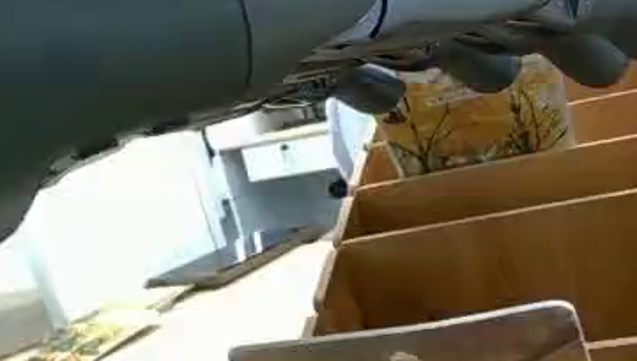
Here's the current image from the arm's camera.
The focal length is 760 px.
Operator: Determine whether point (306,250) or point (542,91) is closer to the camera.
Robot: point (542,91)
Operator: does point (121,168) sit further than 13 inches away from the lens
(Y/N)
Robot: Y
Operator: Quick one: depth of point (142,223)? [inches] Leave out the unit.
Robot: 27.3
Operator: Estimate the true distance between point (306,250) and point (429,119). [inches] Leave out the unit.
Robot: 20.0
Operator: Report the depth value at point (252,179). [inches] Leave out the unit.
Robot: 118.0
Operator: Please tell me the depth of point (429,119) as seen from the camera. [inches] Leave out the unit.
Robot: 8.5
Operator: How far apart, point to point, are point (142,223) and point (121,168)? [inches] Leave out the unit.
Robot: 1.9
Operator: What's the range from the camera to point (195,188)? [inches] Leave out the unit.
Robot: 29.6
